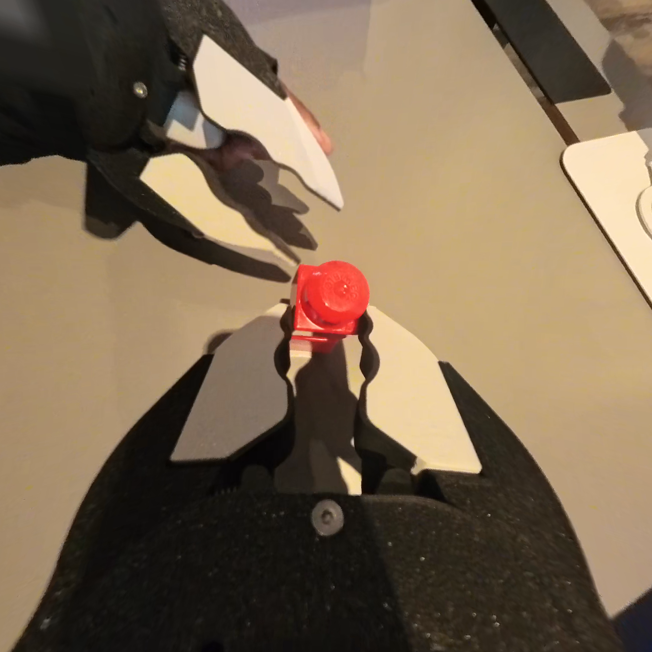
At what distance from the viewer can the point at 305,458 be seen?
18.4cm

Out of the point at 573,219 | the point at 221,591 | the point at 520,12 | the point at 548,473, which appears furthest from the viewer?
the point at 520,12

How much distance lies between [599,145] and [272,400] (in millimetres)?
439

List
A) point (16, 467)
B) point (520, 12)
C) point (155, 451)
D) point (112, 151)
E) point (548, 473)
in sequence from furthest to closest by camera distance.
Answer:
point (520, 12) > point (548, 473) > point (16, 467) > point (112, 151) > point (155, 451)

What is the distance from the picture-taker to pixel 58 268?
0.639ft

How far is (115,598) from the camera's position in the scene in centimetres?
4.0

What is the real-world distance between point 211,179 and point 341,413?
0.547ft

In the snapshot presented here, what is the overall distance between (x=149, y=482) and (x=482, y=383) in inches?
8.78

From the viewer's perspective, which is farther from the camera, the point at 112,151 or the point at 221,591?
the point at 112,151

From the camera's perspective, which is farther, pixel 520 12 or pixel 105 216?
pixel 520 12

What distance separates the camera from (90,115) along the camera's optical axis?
12.9cm

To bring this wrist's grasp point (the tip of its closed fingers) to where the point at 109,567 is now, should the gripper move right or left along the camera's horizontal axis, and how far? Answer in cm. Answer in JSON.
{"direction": "left", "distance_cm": 3.5}

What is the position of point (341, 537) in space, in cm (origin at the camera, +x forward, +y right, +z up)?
(4.6, 0.3, -3.6)

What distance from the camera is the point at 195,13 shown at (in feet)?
0.381

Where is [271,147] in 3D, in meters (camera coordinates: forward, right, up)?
(0.138, -0.027, 0.090)

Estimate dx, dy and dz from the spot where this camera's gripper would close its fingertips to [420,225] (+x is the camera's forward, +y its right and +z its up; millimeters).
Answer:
(102, 85, 80)

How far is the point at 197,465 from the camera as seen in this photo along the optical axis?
2.38 inches

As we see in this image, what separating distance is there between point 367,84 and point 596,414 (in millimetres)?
370

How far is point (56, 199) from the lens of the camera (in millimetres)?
208

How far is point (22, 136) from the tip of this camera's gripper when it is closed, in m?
0.264

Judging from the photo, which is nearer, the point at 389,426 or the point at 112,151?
the point at 389,426

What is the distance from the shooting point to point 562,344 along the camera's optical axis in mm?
231

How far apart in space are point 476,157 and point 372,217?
0.137 m

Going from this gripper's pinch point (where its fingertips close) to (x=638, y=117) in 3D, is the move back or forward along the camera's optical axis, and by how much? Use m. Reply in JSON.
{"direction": "forward", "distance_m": 0.181}

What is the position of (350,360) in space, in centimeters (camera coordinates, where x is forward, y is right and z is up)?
(20.5, 1.8, -2.6)

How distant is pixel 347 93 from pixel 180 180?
22.6 cm

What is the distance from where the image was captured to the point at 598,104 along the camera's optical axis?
1.053 ft
